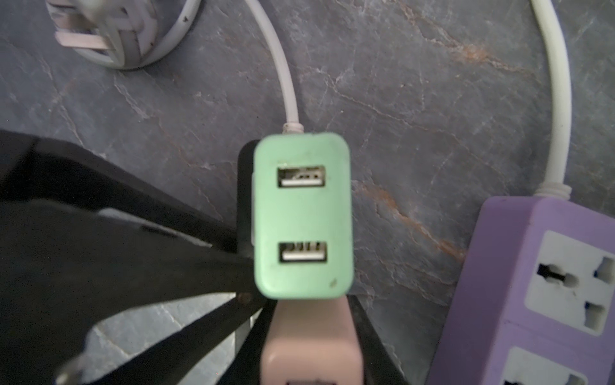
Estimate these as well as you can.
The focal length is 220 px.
Query: Would a gripper starting at the right edge of the image have more or less risk of hitting the purple power strip than one at the left edge?
Result: More.
Query: If a sonar at the camera pinged, whose echo would come back first, the green USB charger or the purple power strip?
Result: The green USB charger.
Query: If the purple power strip and the green USB charger swapped places, would the purple power strip look smaller to the camera afterward?
Result: No.
Query: If the picture were mirrored horizontally, on which side of the purple power strip would the green USB charger show up, left or right?
Result: Right.
Query: A horizontal line sweeps up the photo from the bottom edge. Which of the green USB charger or the purple power strip does it touch first?
Result: The purple power strip.
Query: Would a line sliding down from the top of the photo reach the green USB charger before the purple power strip?
Result: Yes.
